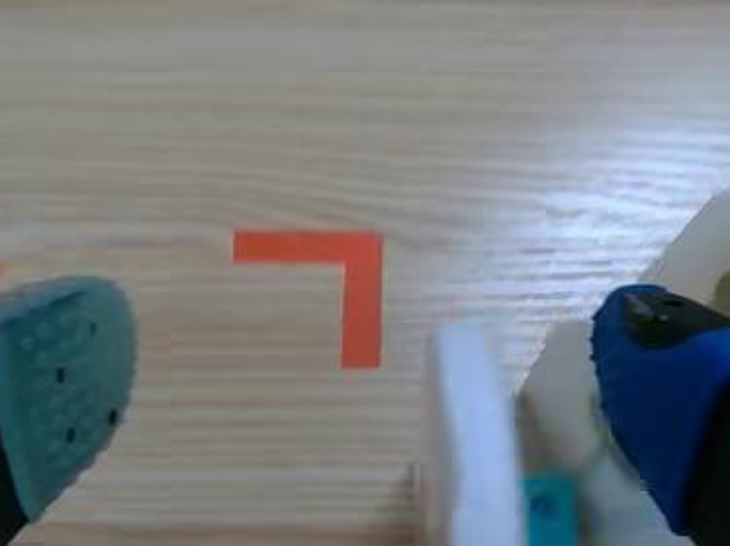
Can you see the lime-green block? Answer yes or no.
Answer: No
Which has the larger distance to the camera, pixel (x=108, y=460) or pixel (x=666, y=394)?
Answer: Pixel (x=108, y=460)
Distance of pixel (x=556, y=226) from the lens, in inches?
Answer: 9.2in
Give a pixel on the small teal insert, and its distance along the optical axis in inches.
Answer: (x=552, y=545), 7.2in
